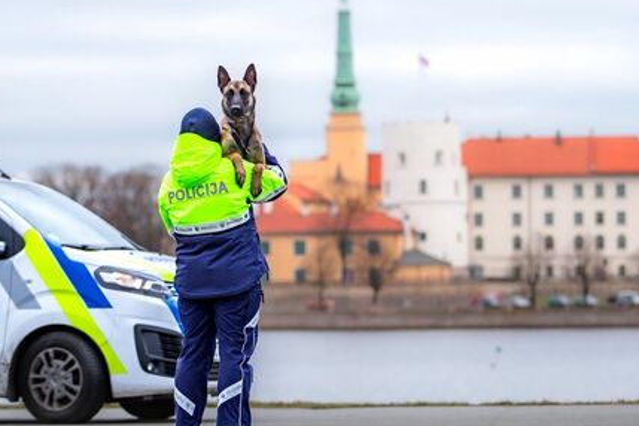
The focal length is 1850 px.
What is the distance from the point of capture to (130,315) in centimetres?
1250

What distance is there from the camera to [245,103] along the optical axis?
31.2ft

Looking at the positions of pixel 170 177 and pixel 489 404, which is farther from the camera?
pixel 489 404

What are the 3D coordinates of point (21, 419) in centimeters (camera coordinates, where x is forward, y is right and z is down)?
(1333, -214, 148)

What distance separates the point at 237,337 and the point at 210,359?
296mm

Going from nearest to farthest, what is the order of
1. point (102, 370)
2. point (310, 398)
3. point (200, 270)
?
point (200, 270) → point (102, 370) → point (310, 398)

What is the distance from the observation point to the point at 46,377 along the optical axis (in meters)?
12.5

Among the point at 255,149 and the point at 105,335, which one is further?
the point at 105,335

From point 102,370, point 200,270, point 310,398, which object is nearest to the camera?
point 200,270

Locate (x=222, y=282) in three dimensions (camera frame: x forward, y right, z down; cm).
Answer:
(940, -49, 35)

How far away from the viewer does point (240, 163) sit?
31.0 feet

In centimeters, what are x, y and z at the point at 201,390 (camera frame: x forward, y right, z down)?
(955, -61, 92)

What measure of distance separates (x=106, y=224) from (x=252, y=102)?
14.7 ft

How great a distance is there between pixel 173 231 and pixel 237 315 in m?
0.61

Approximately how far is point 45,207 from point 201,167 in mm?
3955

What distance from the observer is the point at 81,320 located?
12447mm

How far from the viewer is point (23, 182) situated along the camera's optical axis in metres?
13.4

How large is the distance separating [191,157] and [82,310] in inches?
129

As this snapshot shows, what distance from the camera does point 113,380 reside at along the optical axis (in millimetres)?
12417

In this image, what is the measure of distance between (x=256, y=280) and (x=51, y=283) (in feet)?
11.3

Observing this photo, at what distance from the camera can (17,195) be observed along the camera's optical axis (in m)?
13.1

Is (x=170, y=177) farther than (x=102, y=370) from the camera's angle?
No

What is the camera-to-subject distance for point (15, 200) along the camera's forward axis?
12992mm
